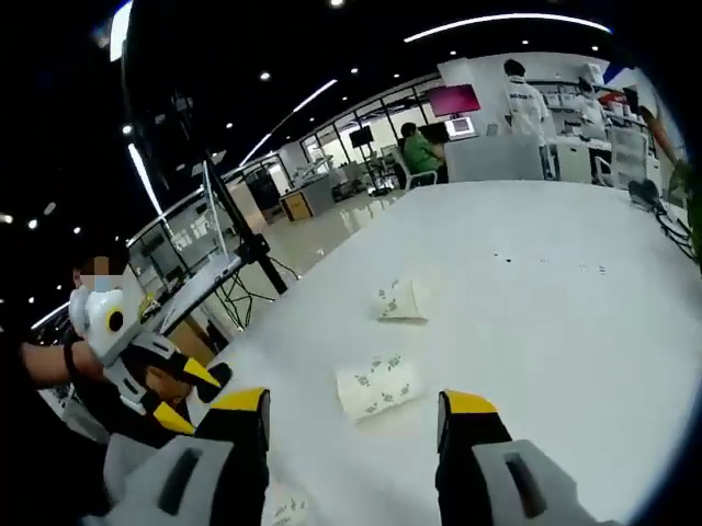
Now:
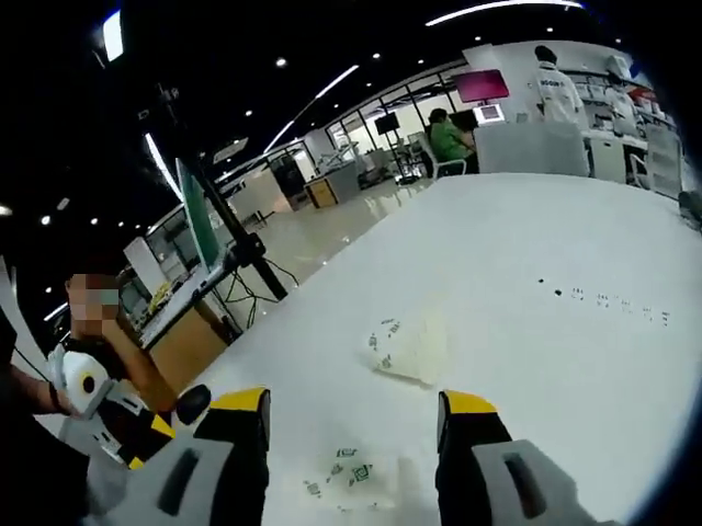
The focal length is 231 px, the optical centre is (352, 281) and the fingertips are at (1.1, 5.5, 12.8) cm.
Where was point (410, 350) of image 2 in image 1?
[407, 297]
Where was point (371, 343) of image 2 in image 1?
[380, 294]
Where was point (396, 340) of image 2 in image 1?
[398, 290]
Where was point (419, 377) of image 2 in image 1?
[415, 316]
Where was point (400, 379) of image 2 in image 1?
[401, 322]
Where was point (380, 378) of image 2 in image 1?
[385, 324]
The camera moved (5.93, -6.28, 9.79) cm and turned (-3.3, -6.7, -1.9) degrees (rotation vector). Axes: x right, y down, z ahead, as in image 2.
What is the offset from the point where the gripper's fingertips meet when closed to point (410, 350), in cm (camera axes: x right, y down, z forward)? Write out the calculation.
Match in image 1: (407, 297)
Lens distortion: small
Corrected for the turn = (407, 297) rotated by (3.3, 6.7, 1.9) degrees = (436, 286)
Shift in y = 286 - 350 = -64 px
Pixels from centre = 286 - 281 = 5 px
Depth = (focal length × move down - pixels from centre × move ahead) / shift = (231 × (-6.28) - 5 × 9.79) / (-64) = (-1450.68 - 48.95) / (-64) = -1499.63 / (-64) = 23.4 cm
Right of the camera ≈ 6.3 cm
Down from the camera ≈ 7.4 cm
Offset = (right, down, depth) - fingertips = (6.3, 7.4, 23.4) - (1.1, 5.5, 12.8) = (5.2, 1.9, 10.6) cm
Between the fingers? no
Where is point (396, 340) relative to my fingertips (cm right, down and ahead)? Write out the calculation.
Match in image 1: (398, 290)
Lens distortion: small
Corrected for the turn = (398, 290) rotated by (3.3, 6.7, 1.9) degrees = (427, 279)
Shift in y = 279 - 340 = -61 px
Pixels from centre = 279 - 281 = -2 px
Depth = (focal length × move down - pixels from centre × move ahead) / shift = (231 × (-6.28) - (-2) × 9.79) / (-61) = (-1450.68 - (-19.58)) / (-61) = -1431.1 / (-61) = 23.5 cm
Right of the camera ≈ 4.6 cm
Down from the camera ≈ 6.2 cm
Offset = (right, down, depth) - fingertips = (4.6, 6.2, 23.5) - (1.1, 5.5, 12.8) = (3.5, 0.7, 10.7) cm
Between the fingers? no
